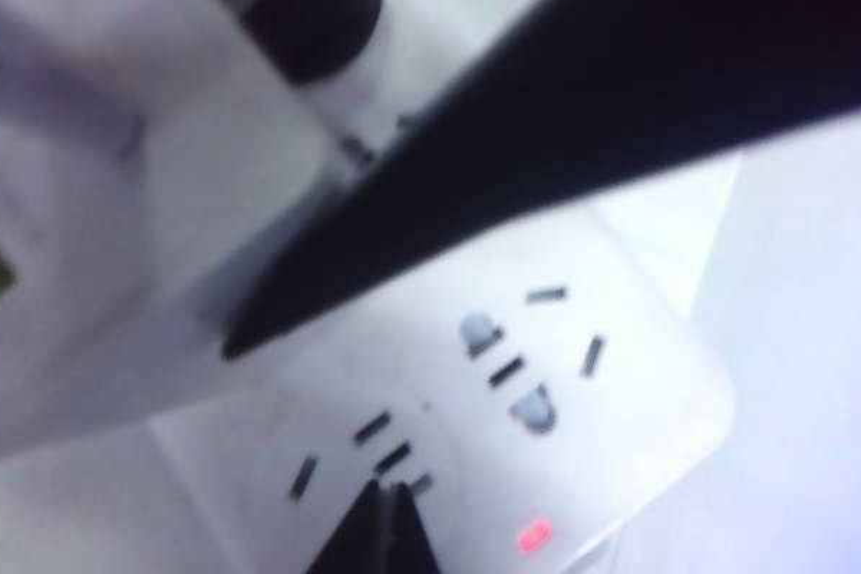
**Suppose the image is a map with north at the top. Is the red light north of the socket?**
No

**If a banner gradually covered the image from the top down, which of the red light or the socket would be hidden first?**
The socket

**To move the socket closer to the middle of the picture, which way would it have to go, right or left?**
Left

